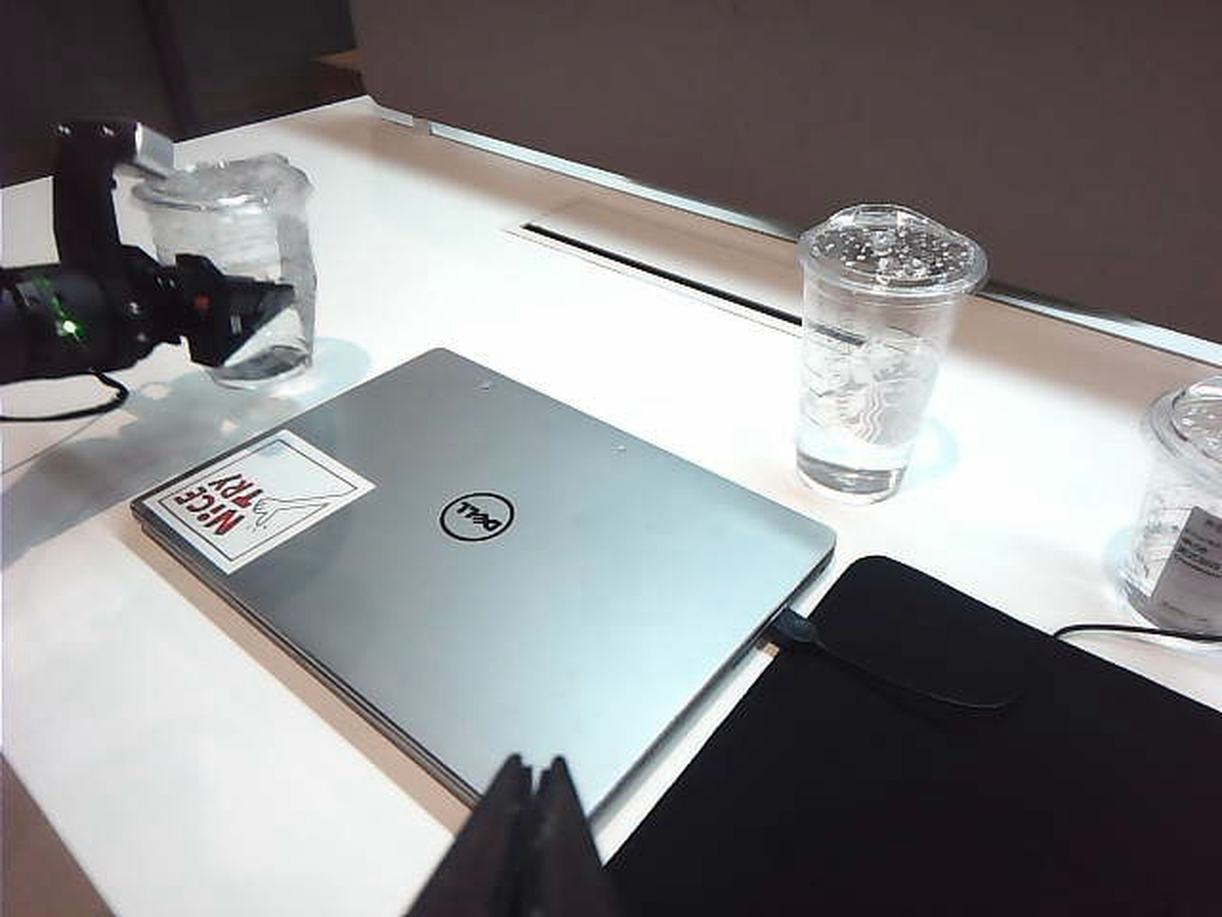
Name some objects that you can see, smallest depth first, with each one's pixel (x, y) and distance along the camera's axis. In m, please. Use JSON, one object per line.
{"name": "black mat", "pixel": [831, 788], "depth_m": 0.357}
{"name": "silver laptop", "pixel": [484, 566], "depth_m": 0.443}

